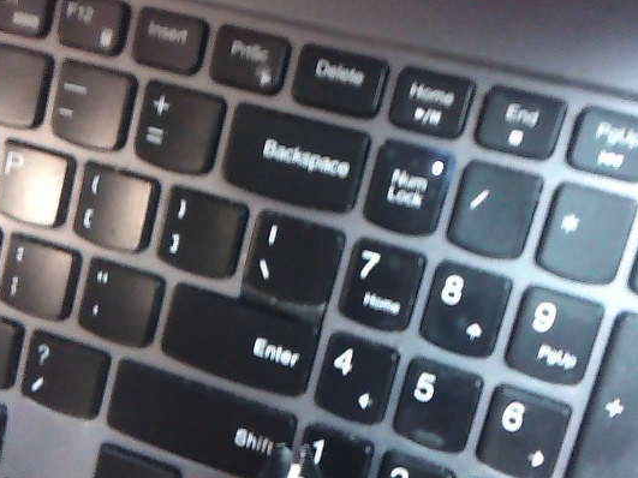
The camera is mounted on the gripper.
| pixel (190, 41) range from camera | 11 centimeters |
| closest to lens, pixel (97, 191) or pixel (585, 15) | pixel (585, 15) |
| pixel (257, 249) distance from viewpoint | 11 centimeters |
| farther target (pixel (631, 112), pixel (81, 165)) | pixel (81, 165) |
